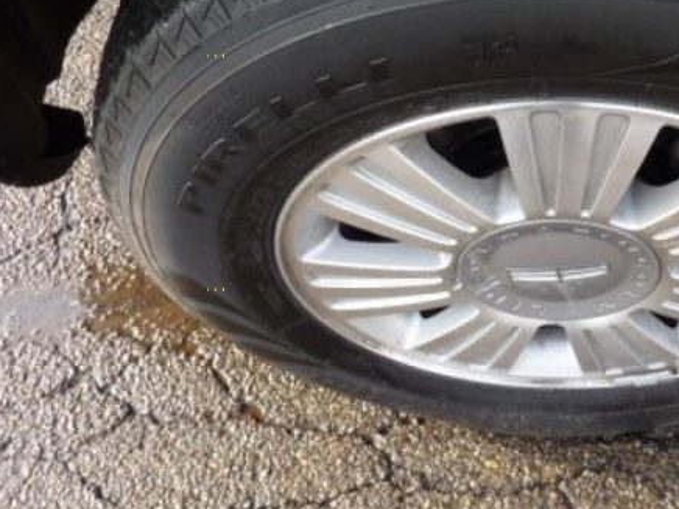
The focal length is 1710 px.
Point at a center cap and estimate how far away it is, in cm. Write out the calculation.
Pixel: (558, 270)
Opposite edges: (458, 270), (659, 271)
Size in the image = √((659 - 458)² + (271 - 270)²) = 201 px
Physical size ≈ 18.3 cm
Distance from the camera = focal length · physical size / size in the image = 1710 · 18.3 / 201 = 155.7 cm
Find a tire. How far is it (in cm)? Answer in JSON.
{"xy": [562, 17], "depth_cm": 130.5}
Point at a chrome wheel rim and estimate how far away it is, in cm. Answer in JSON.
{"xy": [561, 245], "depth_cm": 152.0}
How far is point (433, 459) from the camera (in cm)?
176.1
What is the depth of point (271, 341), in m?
1.63
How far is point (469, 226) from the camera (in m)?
1.50
